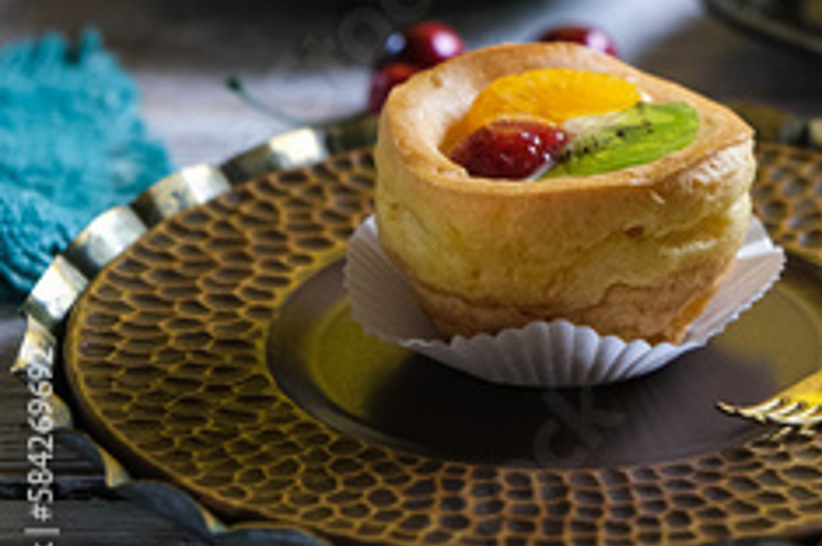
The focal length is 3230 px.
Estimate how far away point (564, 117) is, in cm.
66.0
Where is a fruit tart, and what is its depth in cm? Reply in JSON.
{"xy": [561, 194], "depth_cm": 62.0}
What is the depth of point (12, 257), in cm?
69.6
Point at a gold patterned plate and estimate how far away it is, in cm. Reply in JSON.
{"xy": [557, 467], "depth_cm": 60.2}
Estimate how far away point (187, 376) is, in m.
0.63
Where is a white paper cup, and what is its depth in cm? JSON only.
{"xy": [543, 337], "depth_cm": 62.4}
